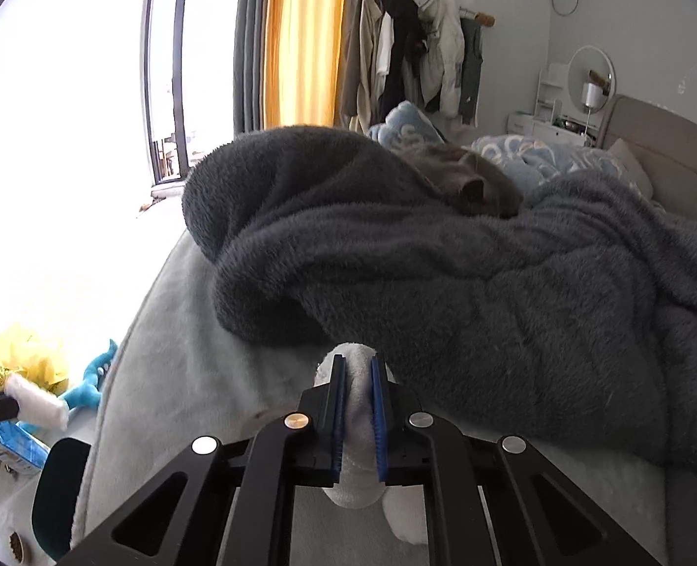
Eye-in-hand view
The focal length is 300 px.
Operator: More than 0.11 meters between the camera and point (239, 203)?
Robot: yes
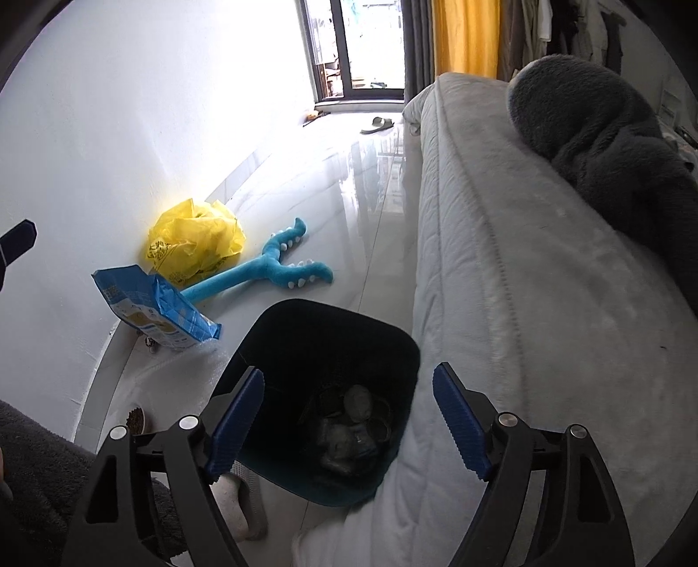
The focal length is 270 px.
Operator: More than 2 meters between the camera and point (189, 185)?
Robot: no
